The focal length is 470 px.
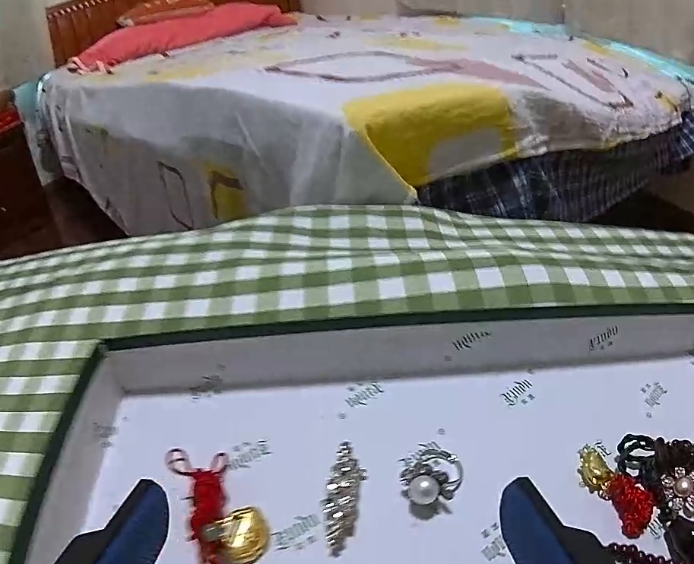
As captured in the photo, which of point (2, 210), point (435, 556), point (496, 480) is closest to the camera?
point (435, 556)

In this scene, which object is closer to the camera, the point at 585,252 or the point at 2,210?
the point at 585,252

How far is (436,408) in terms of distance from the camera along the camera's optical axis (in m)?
0.198

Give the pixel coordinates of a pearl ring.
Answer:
[427,483]

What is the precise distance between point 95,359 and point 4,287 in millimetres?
279

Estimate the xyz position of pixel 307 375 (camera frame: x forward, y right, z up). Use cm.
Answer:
(21.3, -1.8, -4.3)

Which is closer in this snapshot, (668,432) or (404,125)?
(668,432)

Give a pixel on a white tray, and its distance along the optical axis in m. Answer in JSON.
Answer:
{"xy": [153, 388], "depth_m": 0.215}

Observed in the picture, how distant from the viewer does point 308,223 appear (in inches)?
14.37

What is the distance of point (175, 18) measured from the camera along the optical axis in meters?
1.681

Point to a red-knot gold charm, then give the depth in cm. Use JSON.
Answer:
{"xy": [226, 525], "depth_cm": 14.7}

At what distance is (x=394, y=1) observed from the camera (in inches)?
72.99

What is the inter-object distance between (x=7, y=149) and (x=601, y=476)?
80.40 inches

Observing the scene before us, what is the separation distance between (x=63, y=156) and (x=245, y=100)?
1.411 metres

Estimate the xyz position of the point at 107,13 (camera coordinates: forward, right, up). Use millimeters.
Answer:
(1756, -1101, 1340)

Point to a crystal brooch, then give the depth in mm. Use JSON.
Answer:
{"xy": [341, 508], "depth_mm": 160}

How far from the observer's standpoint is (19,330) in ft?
0.877

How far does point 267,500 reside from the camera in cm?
16.5

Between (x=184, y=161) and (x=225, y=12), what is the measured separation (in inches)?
61.89

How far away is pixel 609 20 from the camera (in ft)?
3.936

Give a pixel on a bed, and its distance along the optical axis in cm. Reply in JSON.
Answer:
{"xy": [374, 99], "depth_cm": 40.9}

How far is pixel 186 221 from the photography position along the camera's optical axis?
70.5cm
